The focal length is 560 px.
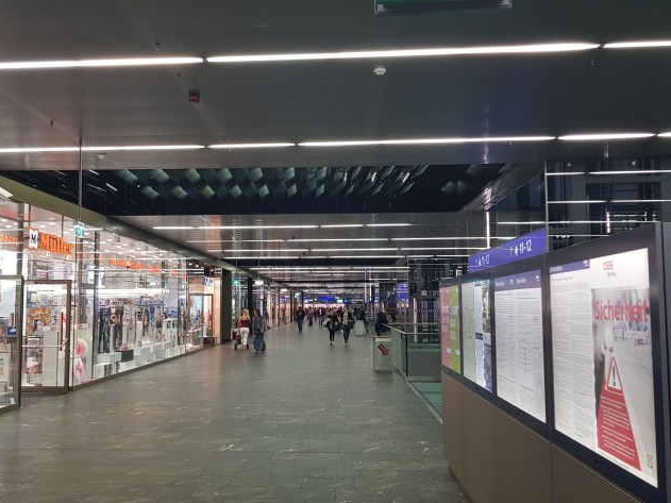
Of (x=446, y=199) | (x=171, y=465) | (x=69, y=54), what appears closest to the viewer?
(x=69, y=54)

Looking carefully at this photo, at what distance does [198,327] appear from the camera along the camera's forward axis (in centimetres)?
2150

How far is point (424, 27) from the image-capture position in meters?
4.47

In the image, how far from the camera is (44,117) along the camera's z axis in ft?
21.2

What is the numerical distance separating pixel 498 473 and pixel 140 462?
3.93 metres

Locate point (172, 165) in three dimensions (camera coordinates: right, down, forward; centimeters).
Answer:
(-264, -140, 889)

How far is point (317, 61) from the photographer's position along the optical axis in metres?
5.05

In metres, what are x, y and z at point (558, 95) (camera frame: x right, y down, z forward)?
(2.37, -1.67, 6.14)

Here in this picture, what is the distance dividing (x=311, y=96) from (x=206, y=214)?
7388 mm

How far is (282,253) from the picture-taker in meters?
23.4

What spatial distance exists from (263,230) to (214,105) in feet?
31.1

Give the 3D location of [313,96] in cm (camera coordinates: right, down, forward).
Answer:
(-24, -166, 595)

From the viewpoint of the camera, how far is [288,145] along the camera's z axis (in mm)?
7813

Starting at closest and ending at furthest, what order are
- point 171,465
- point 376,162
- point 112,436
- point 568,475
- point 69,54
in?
1. point 568,475
2. point 69,54
3. point 171,465
4. point 112,436
5. point 376,162

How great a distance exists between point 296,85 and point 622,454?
4413mm

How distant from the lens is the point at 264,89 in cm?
575

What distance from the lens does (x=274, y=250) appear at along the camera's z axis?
21.9 meters

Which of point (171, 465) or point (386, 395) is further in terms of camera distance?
point (386, 395)

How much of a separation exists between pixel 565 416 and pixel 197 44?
154 inches

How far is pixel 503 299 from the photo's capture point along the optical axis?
158 inches

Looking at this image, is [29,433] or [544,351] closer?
[544,351]

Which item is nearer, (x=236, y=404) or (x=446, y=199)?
(x=236, y=404)

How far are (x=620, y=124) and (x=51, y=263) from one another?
33.9 feet
